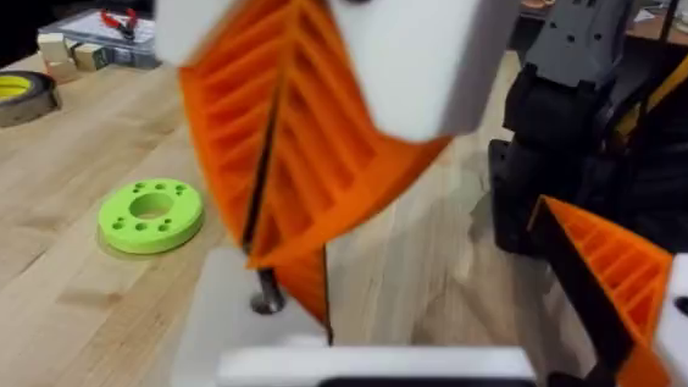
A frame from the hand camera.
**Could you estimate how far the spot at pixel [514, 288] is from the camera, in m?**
0.388 m

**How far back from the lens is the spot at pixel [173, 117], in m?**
0.559 m

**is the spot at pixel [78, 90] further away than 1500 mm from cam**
nope

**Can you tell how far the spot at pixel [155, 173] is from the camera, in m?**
0.464 m

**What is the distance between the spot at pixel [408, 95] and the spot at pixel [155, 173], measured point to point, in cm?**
42.5 cm

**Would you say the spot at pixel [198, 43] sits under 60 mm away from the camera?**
nope

